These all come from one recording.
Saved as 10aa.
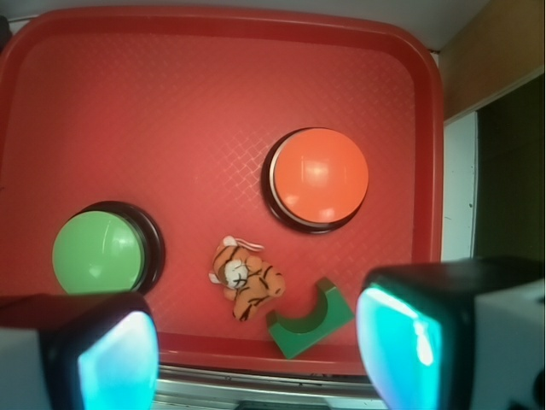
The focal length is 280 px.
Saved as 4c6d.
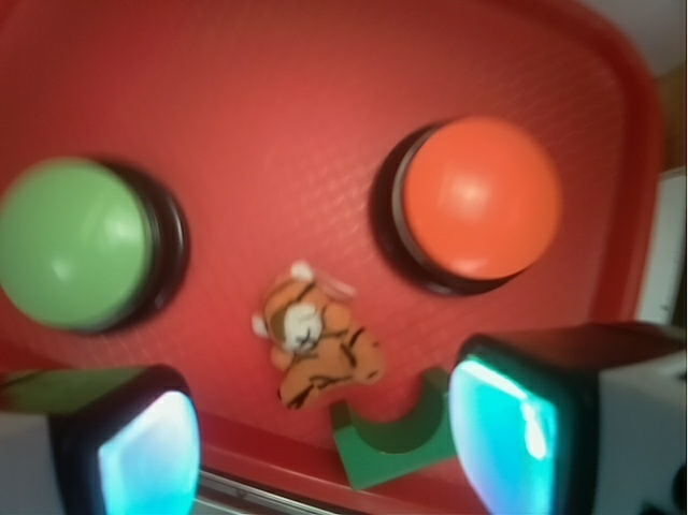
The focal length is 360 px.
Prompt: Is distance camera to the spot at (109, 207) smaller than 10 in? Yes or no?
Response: yes

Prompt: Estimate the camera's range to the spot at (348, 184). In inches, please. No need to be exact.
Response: 7 in

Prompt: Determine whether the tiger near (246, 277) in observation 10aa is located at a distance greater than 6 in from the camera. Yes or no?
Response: yes

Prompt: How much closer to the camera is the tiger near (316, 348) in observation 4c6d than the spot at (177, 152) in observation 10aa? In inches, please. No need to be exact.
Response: 4 in

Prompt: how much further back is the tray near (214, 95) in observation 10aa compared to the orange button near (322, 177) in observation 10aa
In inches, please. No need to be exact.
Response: 2 in

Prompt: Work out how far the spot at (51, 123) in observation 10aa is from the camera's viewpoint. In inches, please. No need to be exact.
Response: 10 in

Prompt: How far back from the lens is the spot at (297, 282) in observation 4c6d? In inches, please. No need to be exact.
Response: 6 in

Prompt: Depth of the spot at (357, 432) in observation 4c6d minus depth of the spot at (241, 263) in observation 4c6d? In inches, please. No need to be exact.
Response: -1 in

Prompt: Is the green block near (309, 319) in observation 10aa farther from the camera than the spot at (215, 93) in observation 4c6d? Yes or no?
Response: yes

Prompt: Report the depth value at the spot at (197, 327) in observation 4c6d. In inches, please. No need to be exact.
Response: 7 in

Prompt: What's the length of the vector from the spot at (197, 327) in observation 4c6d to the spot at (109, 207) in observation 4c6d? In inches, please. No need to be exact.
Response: 3 in

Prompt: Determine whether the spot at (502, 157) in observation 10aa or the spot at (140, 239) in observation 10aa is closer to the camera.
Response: the spot at (140, 239) in observation 10aa

